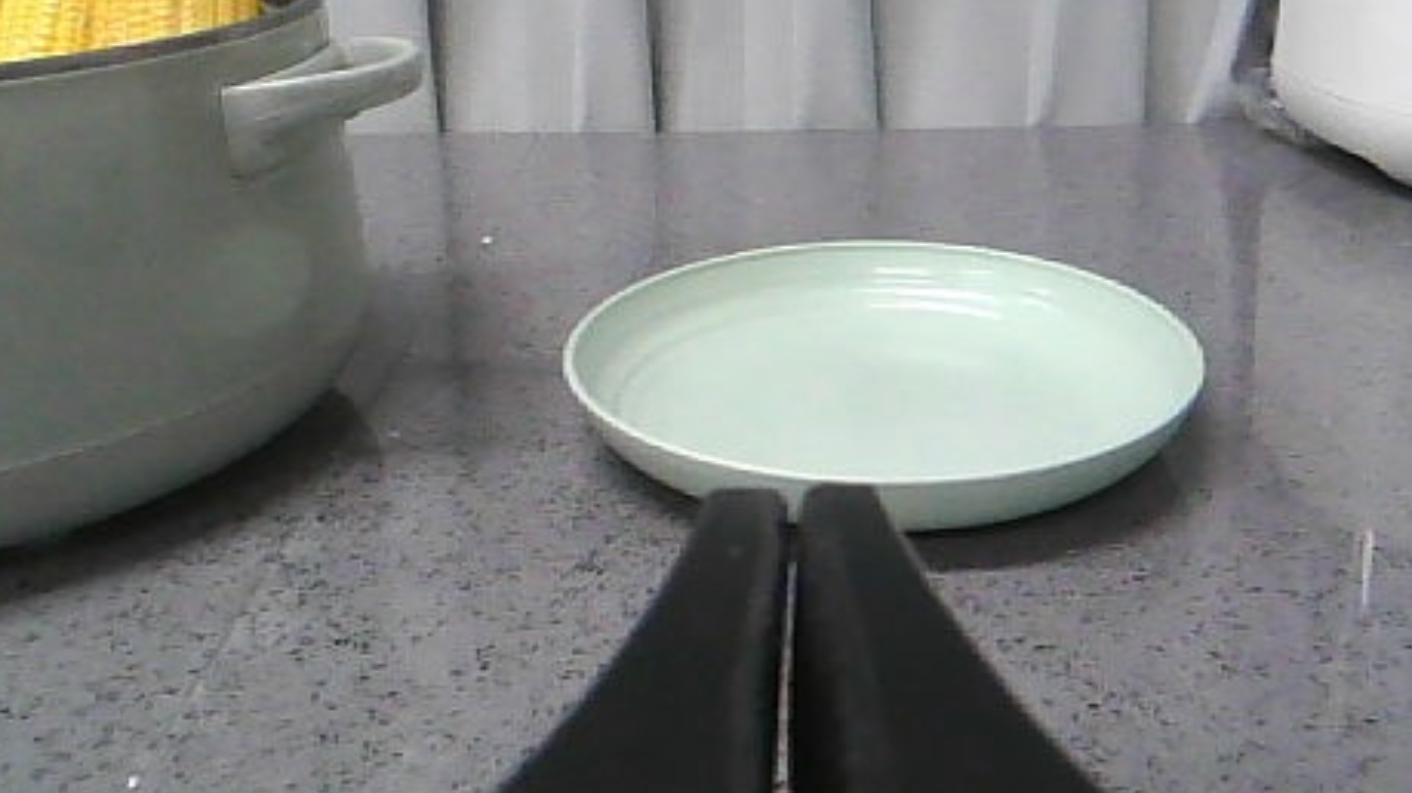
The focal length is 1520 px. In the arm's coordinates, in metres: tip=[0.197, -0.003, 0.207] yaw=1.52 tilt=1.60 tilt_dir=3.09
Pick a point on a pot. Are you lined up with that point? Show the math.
Pot: at (90, 265)
Where the gripper would land, going straight down: below the picture
Gap right in the picture ≈ -0.173 m
Gap up in the picture ≈ 0.257 m
Picture right, in the arm's axes = (cos(yaw), sin(yaw)) = (cos(1.52), sin(1.52)) = (0.051, 0.999)
Picture up, in the arm's axes = (-sin(yaw), cos(yaw)) = (-0.999, 0.051)
Move = gap right · picture right + gap up · picture up = -0.173 · (0.051, 0.999) + 0.257 · (-0.999, 0.051) = (-0.266, -0.160) m
Target = tip + move = (0.197, -0.003) + (-0.266, -0.160) = (-0.069, -0.163) m
Length of the move = √((-0.266)² + (-0.160)²) = 0.310 m
Lined up (within 0.02 m)? 0.310 ≥ 0.02, so no
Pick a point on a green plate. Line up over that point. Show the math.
Green plate: at (976, 382)
Where the gripper would land, going straight down: below the picture
Gap right in the picture ≈ 0.061 m
Gap up in the picture ≈ 0.352 m
Picture right, in the arm's axes = (cos(yaw), sin(yaw)) = (cos(1.52), sin(1.52)) = (0.051, 0.999)
Picture up, in the arm's axes = (-sin(yaw), cos(yaw)) = (-0.999, 0.051)
Move = gap right · picture right + gap up · picture up = 0.061 · (0.051, 0.999) + 0.352 · (-0.999, 0.051) = (-0.349, 0.079) m
Target = tip + move = (0.197, -0.003) + (-0.349, 0.079) = (-0.152, 0.076) m
Length of the move = √((-0.349)² + 0.079²) = 0.358 m
Already lined up (within 0.02 m)? 0.358 ≥ 0.02, so no
